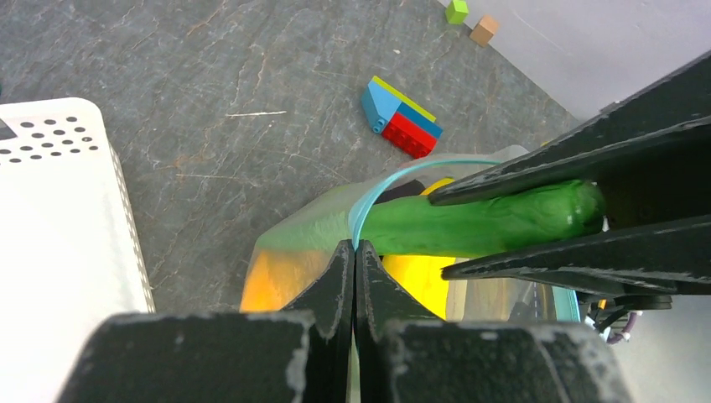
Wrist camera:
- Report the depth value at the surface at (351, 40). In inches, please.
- 19.9 in
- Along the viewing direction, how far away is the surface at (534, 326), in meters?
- 0.033 m
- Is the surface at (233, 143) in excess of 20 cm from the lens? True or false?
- True
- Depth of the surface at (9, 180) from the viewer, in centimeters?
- 32.7 cm
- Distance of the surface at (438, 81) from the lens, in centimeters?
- 53.0 cm
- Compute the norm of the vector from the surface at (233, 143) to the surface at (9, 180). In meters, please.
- 0.199 m
